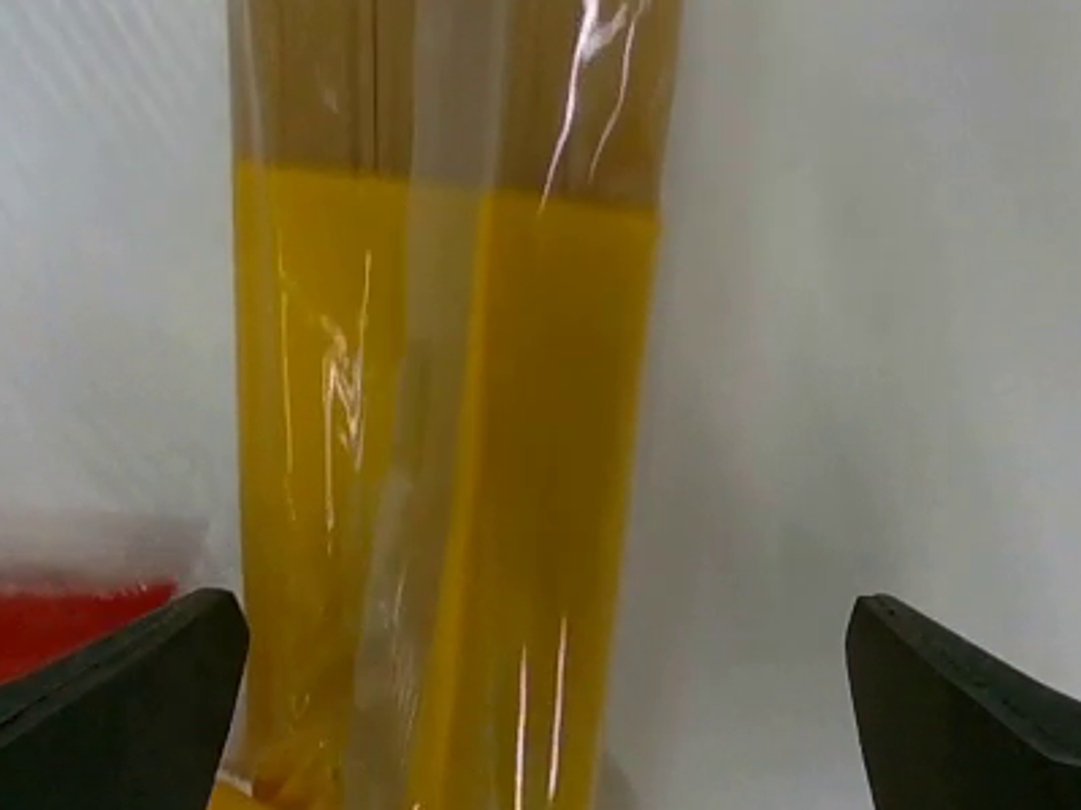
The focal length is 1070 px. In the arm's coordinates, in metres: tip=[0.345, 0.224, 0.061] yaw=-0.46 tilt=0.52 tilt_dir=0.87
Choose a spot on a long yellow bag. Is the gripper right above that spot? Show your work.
Long yellow bag: pixel (424, 516)
Going straight down, the gripper lands at: (533, 576)
Error right in the image ≈ -0.016 m
Error up in the image ≈ 0.011 m
Image right, in the arm's axes = (cos(yaw), sin(yaw)) = (cos(-0.46), sin(-0.46)) = (0.896, -0.444)
Image up, in the arm's axes = (-sin(yaw), cos(yaw)) = (0.444, 0.896)
Move = error right × image right + error up × image up = -0.016 × (0.896, -0.444) + 0.011 × (0.444, 0.896) = (-0.009, 0.017) m
New position = tip + move = (0.345, 0.224) + (-0.009, 0.017) = (0.336, 0.241) m
Length of the move = √((-0.009)² + 0.017²) = 0.019 m
Lined up (within 0.02 m)? 0.019 < 0.02, so yes
